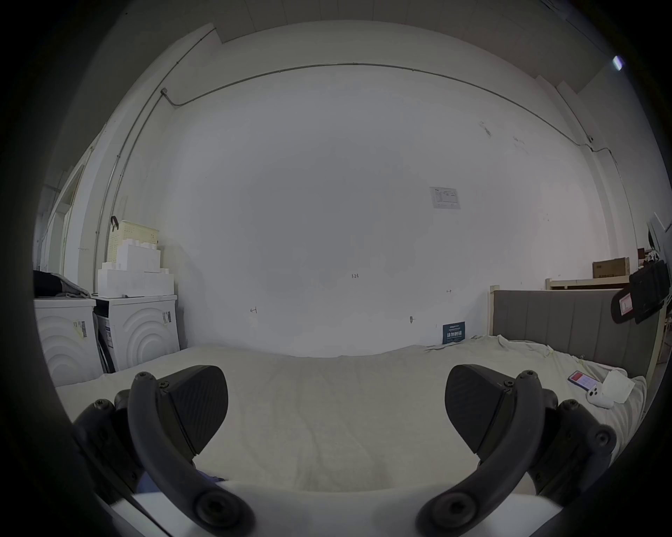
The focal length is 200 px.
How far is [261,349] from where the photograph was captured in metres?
1.141

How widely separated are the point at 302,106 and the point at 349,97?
40.7cm

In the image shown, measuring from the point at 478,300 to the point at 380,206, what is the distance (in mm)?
925

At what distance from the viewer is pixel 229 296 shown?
46.51 inches

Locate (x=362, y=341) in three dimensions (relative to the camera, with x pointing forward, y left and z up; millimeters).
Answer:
(1123, -152, -432)

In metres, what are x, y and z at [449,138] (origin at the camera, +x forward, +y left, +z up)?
(1.225, -0.926, 1.077)

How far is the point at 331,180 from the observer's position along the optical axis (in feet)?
3.994

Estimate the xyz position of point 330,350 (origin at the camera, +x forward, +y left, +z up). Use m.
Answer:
(1.123, 0.035, -0.489)

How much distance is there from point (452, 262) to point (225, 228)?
5.049 feet

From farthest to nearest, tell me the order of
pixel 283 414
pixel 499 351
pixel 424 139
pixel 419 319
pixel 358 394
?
pixel 424 139 → pixel 419 319 → pixel 499 351 → pixel 358 394 → pixel 283 414

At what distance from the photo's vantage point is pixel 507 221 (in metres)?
1.155

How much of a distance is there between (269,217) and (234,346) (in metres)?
0.887

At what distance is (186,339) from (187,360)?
20.27 inches

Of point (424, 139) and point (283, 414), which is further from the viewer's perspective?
point (424, 139)

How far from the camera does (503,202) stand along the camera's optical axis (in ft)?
3.834

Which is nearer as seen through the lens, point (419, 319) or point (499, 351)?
point (499, 351)

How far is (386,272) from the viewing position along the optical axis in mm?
1162

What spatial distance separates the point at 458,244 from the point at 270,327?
52.49 inches

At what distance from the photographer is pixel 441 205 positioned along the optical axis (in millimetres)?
1184

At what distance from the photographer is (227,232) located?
1.217 metres

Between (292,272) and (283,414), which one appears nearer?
(283,414)

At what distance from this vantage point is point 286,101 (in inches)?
51.07

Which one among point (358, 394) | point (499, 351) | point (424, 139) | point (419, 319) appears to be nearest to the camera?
point (358, 394)
